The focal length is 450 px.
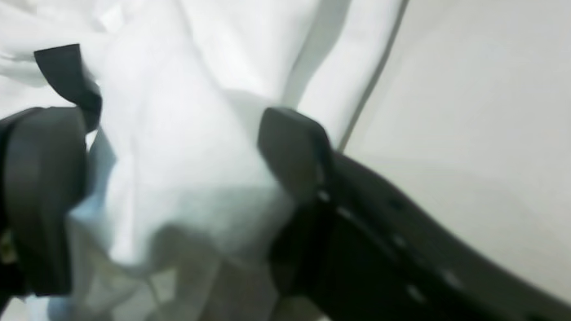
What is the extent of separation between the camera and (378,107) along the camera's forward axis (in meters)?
0.154

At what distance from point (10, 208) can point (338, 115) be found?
4.20 inches

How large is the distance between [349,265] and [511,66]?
88mm

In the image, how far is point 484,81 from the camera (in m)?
0.140

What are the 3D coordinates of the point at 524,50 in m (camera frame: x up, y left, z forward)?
(0.030, -0.063, 0.137)

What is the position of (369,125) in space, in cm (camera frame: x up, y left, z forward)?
(1.1, -2.6, 15.5)

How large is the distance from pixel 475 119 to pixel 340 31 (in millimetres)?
49

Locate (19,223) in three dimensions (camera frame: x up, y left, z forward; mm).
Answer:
(-12, 49, 74)

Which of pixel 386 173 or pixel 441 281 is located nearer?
pixel 441 281

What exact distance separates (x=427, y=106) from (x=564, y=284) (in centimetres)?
5.8

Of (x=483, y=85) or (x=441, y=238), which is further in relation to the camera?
(x=483, y=85)

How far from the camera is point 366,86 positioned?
15.4 cm

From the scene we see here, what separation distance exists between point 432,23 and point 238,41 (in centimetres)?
6.2

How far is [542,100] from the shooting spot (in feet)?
0.435

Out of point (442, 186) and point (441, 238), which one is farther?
point (442, 186)

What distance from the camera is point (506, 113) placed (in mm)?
136

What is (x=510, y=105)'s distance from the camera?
0.446 feet

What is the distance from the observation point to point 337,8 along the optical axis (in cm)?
15.5

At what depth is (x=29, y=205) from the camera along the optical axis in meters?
0.073

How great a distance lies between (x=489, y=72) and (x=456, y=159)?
1.02 inches

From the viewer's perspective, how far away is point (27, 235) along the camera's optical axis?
0.075 m
